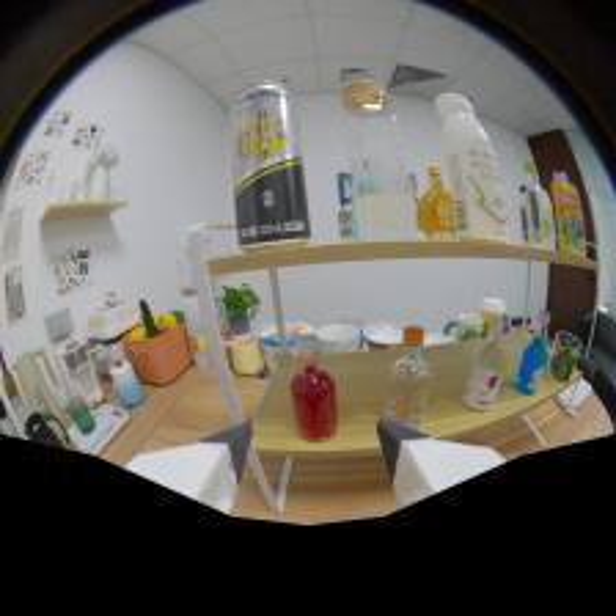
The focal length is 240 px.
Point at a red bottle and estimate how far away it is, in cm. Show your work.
Pixel: (312, 389)
Opposite edges: (292, 387), (334, 387)
Span in the image = 334 - 292 = 42 px
True span ≈ 3.3 cm
Distance = focal length · true span / span in the image = 240 · 3.3 / 42 = 18.9 cm
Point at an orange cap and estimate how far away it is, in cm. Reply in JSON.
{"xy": [413, 336], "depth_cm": 17.9}
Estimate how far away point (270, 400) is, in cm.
26.8
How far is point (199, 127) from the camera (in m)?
1.251
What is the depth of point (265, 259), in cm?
14.4
